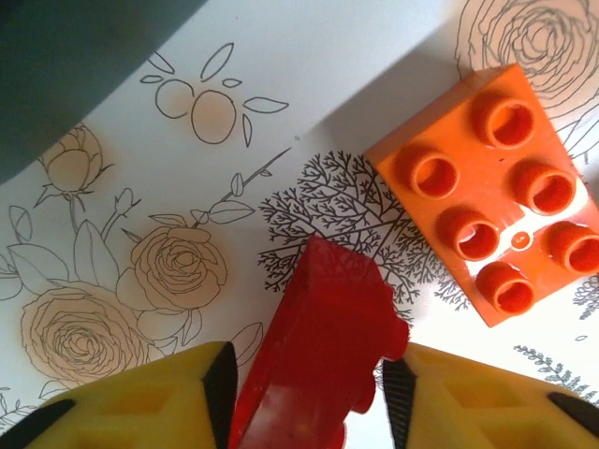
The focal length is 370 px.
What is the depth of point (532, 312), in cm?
10.3
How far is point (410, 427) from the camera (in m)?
0.070
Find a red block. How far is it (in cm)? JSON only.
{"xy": [335, 325], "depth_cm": 7.0}
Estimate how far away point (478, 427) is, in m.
0.055
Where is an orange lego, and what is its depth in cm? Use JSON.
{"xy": [479, 168], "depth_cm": 7.1}
